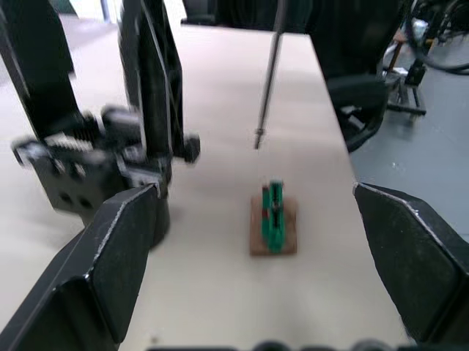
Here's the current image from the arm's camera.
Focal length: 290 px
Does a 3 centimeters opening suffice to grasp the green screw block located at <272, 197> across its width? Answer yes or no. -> yes
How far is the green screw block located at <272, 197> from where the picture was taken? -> 186 millimeters
